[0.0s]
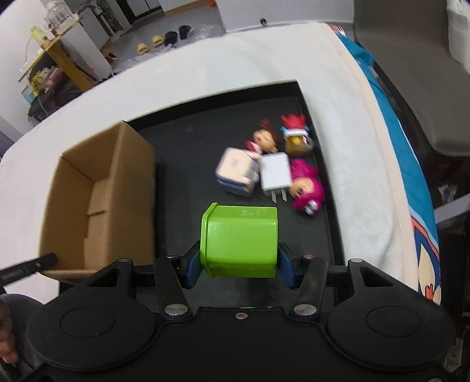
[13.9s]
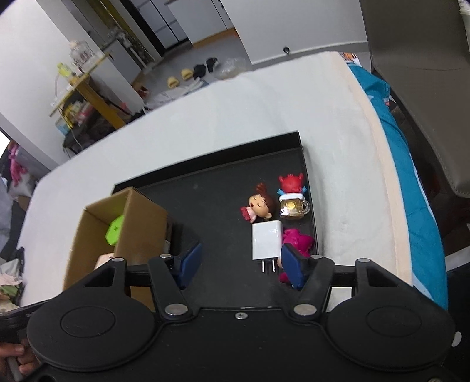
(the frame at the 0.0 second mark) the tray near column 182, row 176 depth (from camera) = 310 millimeters
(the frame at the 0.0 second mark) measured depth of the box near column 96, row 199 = 304 millimeters
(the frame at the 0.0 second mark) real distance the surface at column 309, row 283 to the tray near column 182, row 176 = 269 millimeters
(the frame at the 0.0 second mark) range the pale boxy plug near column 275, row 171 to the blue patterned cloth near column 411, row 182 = 187 millimeters
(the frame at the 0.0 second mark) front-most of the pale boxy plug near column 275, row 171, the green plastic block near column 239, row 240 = The green plastic block
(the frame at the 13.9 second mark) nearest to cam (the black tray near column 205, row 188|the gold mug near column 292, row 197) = The gold mug
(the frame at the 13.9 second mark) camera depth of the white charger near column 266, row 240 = 251 millimeters
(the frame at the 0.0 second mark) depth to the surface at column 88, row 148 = 262 millimeters
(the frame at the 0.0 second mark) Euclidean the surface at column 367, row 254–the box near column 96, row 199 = 396 millimeters
